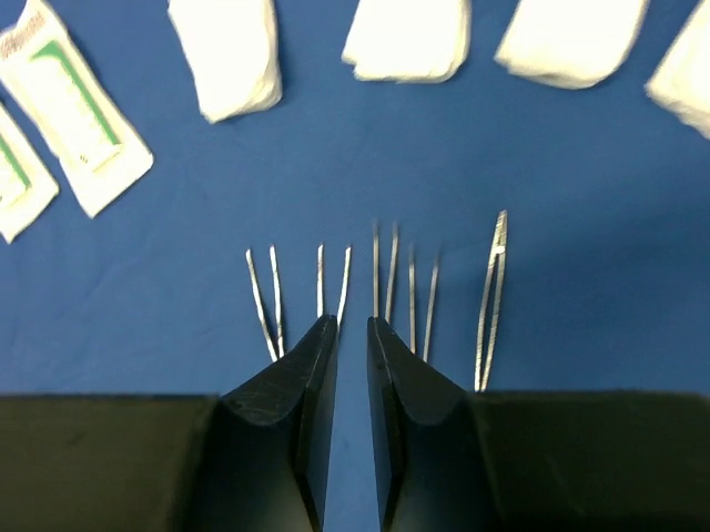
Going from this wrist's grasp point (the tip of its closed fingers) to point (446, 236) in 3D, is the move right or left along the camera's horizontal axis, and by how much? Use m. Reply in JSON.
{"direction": "right", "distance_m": 0.053}

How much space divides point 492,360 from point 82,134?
0.28 meters

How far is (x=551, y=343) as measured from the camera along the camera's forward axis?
226 mm

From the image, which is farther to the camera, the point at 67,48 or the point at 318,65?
the point at 67,48

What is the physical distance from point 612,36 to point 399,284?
15.2cm

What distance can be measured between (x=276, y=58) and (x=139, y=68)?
0.302 ft

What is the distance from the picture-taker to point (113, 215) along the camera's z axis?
0.912ft

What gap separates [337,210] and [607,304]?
0.484 feet

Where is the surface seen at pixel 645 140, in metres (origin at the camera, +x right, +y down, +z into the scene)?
(0.139, -0.059, 0.205)

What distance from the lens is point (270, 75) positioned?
0.761 feet

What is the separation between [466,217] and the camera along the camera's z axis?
0.23 m

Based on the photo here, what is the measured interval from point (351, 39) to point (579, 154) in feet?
0.42

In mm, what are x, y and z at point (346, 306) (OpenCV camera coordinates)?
(-3, 24, 250)

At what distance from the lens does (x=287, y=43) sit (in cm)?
23.9

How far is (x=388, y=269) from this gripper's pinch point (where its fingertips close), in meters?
0.10

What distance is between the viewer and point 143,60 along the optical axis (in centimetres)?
26.0

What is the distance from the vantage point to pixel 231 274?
0.26m

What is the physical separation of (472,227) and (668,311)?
10.3 cm

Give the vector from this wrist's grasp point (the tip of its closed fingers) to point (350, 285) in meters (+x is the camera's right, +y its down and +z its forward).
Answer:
(0.001, -0.007, 0.099)

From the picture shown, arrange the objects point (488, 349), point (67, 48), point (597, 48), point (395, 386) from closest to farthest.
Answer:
point (395, 386)
point (597, 48)
point (488, 349)
point (67, 48)

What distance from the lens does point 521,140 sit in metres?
0.22

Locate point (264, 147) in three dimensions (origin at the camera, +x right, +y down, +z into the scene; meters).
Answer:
(-0.050, -0.067, 0.250)

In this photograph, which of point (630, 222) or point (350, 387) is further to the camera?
point (350, 387)

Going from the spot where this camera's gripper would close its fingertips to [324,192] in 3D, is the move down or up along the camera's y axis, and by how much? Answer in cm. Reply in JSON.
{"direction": "up", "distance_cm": 5.9}

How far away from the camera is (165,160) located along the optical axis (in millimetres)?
265

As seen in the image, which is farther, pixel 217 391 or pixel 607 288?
pixel 217 391

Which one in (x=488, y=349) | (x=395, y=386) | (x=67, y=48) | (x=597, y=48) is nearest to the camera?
(x=395, y=386)
